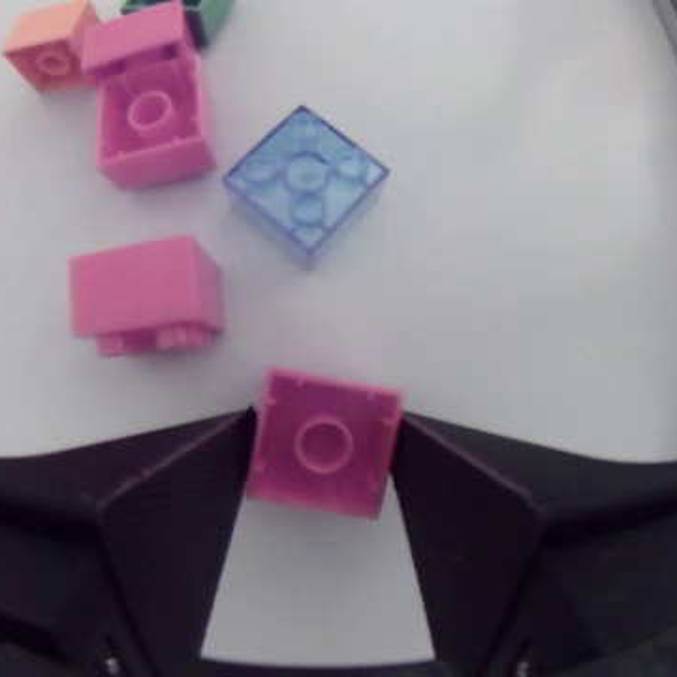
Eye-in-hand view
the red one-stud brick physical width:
3 centimetres.
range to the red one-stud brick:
9 centimetres.
